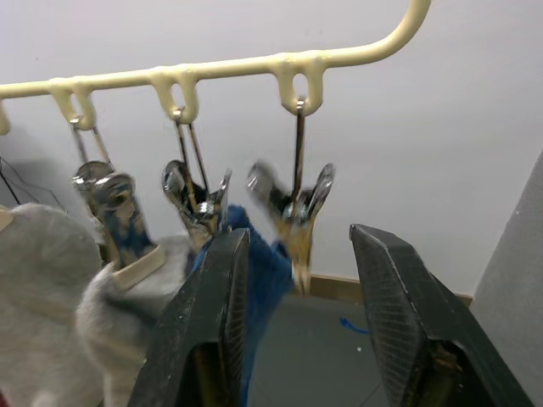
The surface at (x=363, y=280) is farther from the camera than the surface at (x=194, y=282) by 23 mm.
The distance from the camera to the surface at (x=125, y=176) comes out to 162 mm.
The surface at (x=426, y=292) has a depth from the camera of 68 mm.
